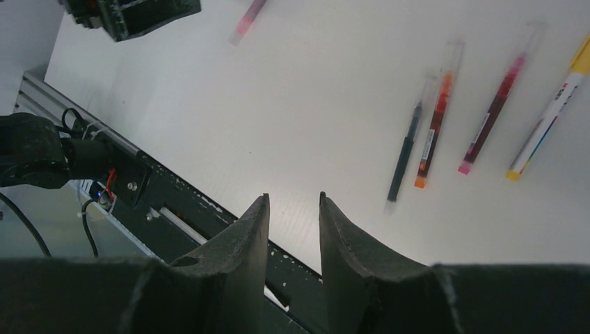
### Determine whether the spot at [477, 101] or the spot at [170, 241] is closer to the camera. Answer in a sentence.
The spot at [477, 101] is closer to the camera.

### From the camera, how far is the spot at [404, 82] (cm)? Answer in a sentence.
It's 30.5 centimeters away.

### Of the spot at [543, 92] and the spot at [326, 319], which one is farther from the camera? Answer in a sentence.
The spot at [326, 319] is the farther one.

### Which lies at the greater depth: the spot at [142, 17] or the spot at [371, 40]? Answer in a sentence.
The spot at [371, 40] sits farther back.

